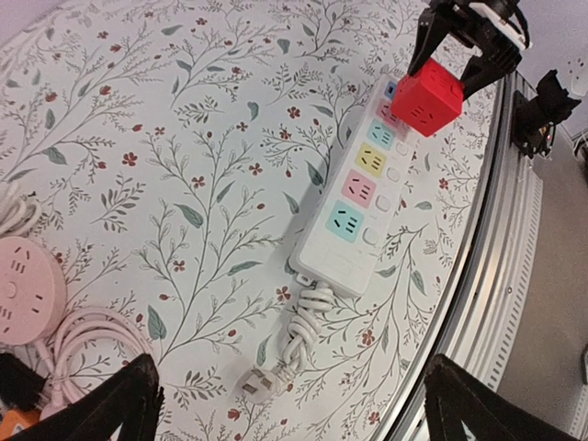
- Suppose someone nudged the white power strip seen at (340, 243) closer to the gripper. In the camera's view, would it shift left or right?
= left
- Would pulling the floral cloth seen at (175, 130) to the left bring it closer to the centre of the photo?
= no
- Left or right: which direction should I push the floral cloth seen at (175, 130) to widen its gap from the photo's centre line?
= left
